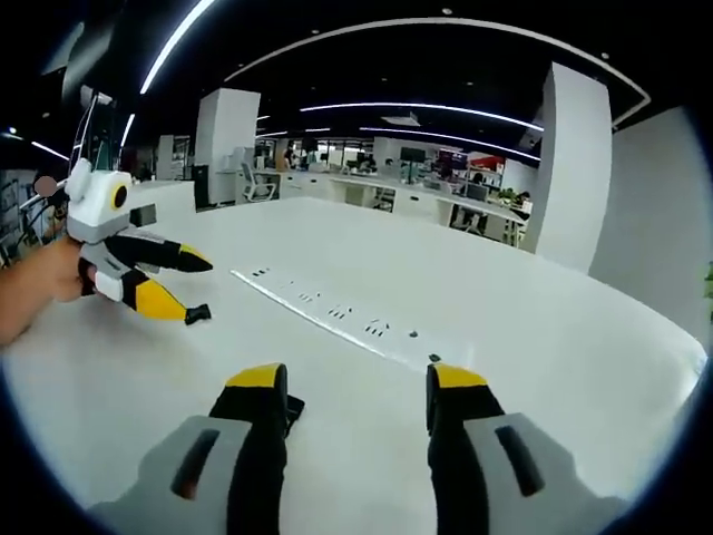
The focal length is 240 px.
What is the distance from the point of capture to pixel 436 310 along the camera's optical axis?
253 mm

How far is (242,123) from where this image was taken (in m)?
3.836

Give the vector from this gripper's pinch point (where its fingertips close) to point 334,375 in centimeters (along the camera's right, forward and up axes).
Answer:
(-2.7, 3.1, -2.6)

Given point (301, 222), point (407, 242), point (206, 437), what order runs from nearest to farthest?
point (206, 437) < point (407, 242) < point (301, 222)

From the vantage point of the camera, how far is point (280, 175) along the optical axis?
292.4cm

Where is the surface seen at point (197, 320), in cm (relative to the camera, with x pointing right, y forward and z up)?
(-15.3, 18.5, -5.4)

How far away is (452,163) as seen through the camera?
4.347 meters

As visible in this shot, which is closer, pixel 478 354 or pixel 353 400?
pixel 353 400

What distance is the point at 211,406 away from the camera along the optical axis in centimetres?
11.1

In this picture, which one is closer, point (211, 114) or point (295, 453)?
point (295, 453)

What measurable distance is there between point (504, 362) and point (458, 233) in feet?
1.780

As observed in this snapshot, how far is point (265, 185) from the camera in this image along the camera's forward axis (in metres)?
3.035

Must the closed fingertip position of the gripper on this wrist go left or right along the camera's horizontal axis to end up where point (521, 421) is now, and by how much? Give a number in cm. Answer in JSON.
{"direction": "right", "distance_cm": 4.1}

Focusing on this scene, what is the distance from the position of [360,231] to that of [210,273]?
34.8 cm

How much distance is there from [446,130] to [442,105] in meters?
0.871

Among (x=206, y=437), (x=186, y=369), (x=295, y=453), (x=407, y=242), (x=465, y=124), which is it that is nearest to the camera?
(x=206, y=437)

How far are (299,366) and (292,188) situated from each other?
2995 mm

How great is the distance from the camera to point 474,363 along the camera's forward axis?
0.174 meters

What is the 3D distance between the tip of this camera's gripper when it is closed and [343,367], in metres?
0.050

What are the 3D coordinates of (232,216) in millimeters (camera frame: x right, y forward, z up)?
(-334, 562, 131)

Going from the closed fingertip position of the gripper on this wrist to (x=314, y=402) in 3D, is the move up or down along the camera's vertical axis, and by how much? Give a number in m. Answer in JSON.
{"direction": "down", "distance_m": 0.036}

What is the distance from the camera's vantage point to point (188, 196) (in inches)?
62.79

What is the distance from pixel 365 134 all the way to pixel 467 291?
521.6 centimetres

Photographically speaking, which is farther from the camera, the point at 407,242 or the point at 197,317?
the point at 407,242

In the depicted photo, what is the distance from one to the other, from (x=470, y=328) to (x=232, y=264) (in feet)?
1.054

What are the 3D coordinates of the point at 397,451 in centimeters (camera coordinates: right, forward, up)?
(2.5, 10.3, -11.0)

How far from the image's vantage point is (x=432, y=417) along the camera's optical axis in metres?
0.073
